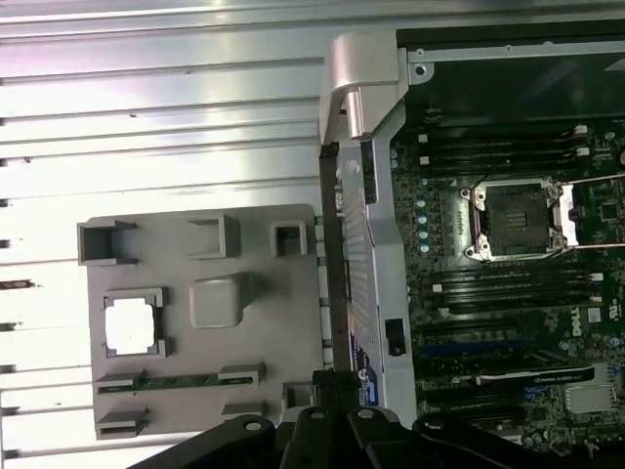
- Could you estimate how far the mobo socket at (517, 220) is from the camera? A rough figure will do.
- about 36 cm
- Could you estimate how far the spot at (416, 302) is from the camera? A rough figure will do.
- about 36 cm
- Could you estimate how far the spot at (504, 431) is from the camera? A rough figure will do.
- about 35 cm
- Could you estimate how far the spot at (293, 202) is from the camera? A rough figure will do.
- about 38 cm
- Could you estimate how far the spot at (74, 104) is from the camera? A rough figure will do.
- about 38 cm
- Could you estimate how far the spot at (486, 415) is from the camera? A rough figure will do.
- about 35 cm
